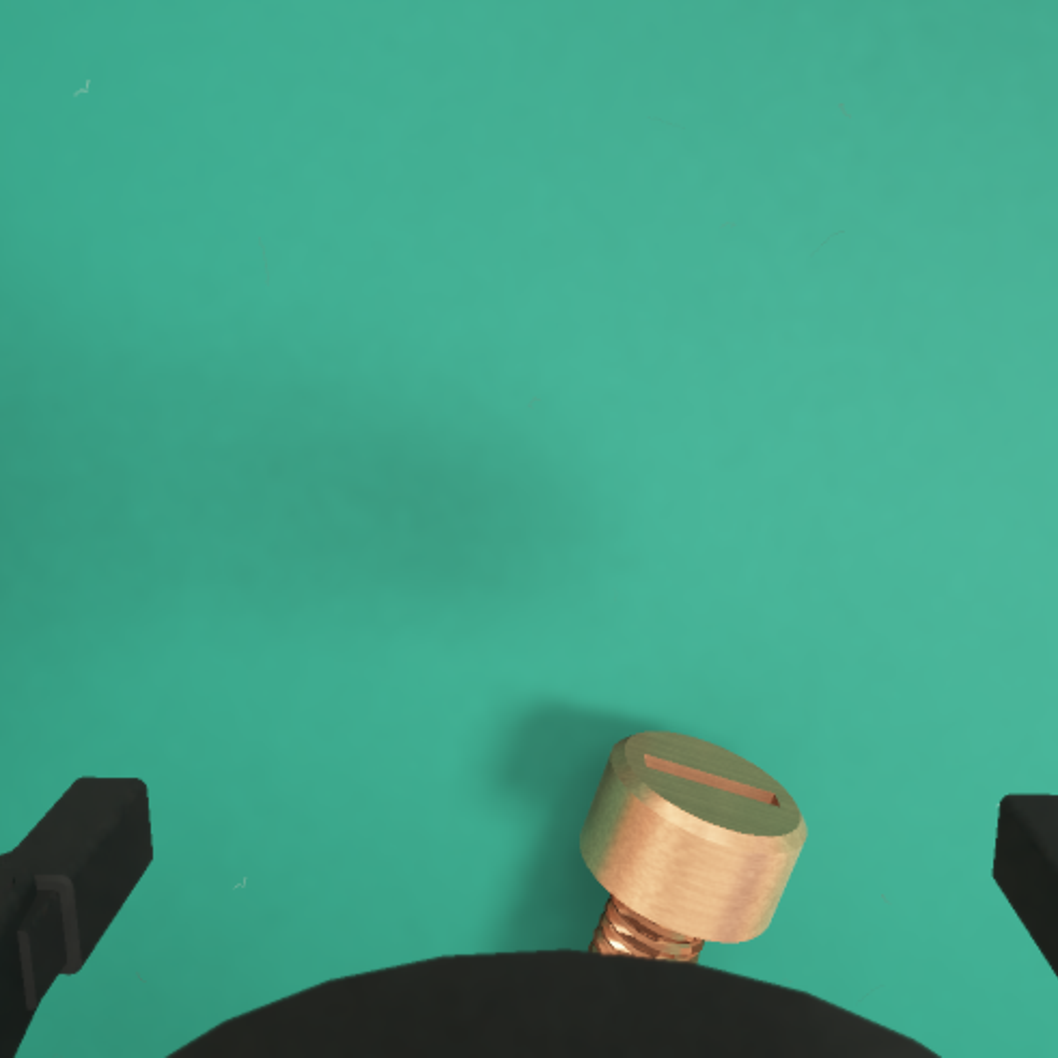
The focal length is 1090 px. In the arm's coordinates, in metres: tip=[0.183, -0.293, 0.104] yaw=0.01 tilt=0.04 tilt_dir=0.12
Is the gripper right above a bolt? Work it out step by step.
Bolt: at (686, 847)
Going straight down, the gripper lands at: (551, 606)
Gap right in the image ≈ 0.022 m
Gap up in the image ≈ -0.029 m
Image right, in the arm's axes = (cos(yaw), sin(yaw)) = (cos(0.01), sin(0.01)) = (1.000, 0.010)
Image up, in the arm's axes = (-sin(yaw), cos(yaw)) = (-0.010, 1.000)
Move = gap right · image right + gap up · image up = 0.022 · (1.000, 0.010) + (-0.029) · (-0.010, 1.000) = (0.022, -0.029) m
Goal = tip + move = (0.183, -0.293) + (0.022, -0.029) = (0.205, -0.322) m
Length of the move = √(0.022² + (-0.029)²) = 0.036 m
Lined up (within 0.02 m)? 0.036 ≥ 0.02, so no
